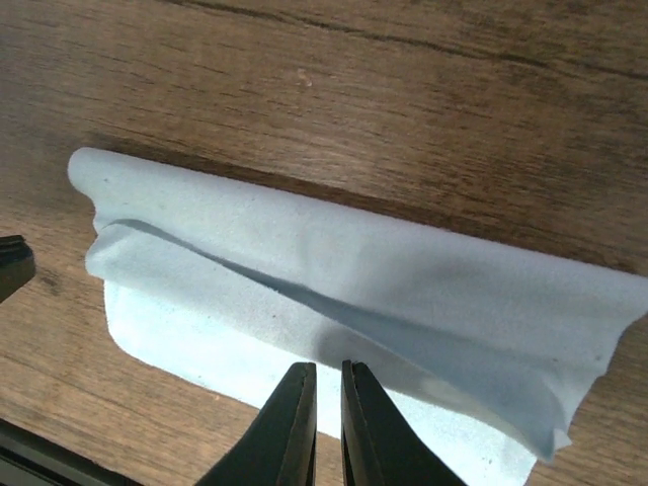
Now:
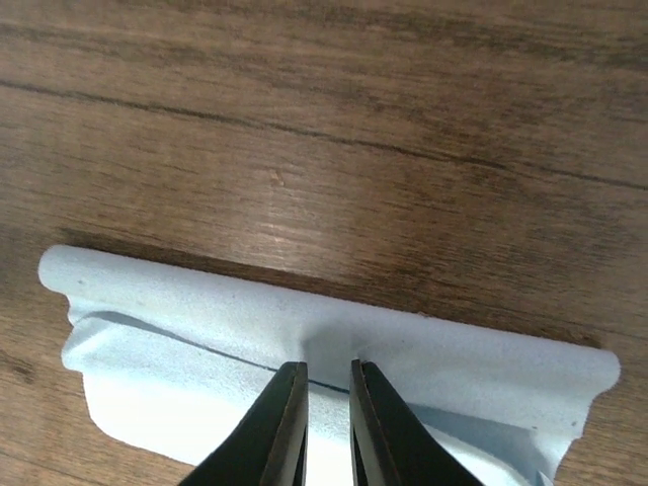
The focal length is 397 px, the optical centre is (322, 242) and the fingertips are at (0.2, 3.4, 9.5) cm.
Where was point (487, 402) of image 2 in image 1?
[506, 329]
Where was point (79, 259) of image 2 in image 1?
[105, 159]
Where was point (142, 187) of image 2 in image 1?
[171, 89]
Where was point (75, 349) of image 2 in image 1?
[98, 255]
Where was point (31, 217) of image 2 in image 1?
[65, 121]
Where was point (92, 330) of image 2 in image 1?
[116, 236]
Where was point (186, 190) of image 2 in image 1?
[214, 92]
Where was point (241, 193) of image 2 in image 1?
[268, 95]
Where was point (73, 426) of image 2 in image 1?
[92, 341]
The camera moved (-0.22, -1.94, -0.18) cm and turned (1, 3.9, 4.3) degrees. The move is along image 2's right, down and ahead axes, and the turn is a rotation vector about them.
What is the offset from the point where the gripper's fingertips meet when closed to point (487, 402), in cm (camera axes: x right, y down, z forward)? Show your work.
Same point in image 1: (506, 329)
Lens distortion: small
Corrected for the turn = (506, 329) rotated by (-1, -3.9, -4.3) degrees = (481, 321)
Disparity in y = 321 - 402 = -81 px
Pixels from centre = 321 - 242 = 79 px
Depth = (focal length × move down - pixels from centre × move ahead) / disparity = (397 × (-1.94) - 79 × (-0.18)) / (-81) = (-770.18 - (-14.22)) / (-81) = -755.96 / (-81) = 9.3 cm
Right of the camera = (x - centre x) × depth / focal length = (487 - 322) × 9.3 / 397 = 3.9 cm
Down from the camera = (y - centre y) × depth / focal length = (402 - 242) × 9.3 / 397 = 3.7 cm
Offset = (right, down, depth) - fingertips = (3.9, 3.7, 9.3) - (0.2, 3.4, 9.5) = (3.7, 0.3, -0.2) cm
If I closed now, would that point be between the fingertips? maybe
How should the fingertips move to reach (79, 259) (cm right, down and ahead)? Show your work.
Same point in image 1: (105, 159)
Lens distortion: small
Corrected for the turn = (105, 159) rotated by (-1, -3.9, -4.3) degrees = (64, 181)
Disparity in y = 181 - 259 = -78 px
Pixels from centre = 181 - 242 = -61 px
Depth = (focal length × move down - pixels from centre × move ahead) / disparity = (397 × (-1.94) - (-61) × (-0.18)) / (-78) = (-770.18 - 10.98) / (-78) = -781.16 / (-78) = 10.0 cm
Right of the camera = (x - centre x) × depth / focal length = (79 - 322) × 10.0 / 397 = -6.1 cm
Down from the camera = (y - centre y) × depth / focal length = (259 - 242) × 10.0 / 397 = 0.4 cm
Offset = (right, down, depth) - fingertips = (-6.1, 0.4, 10.0) - (0.2, 3.4, 9.5) = (-6.3, -3.0, 0.5) cm
If I closed now, would that point be between the fingertips? no
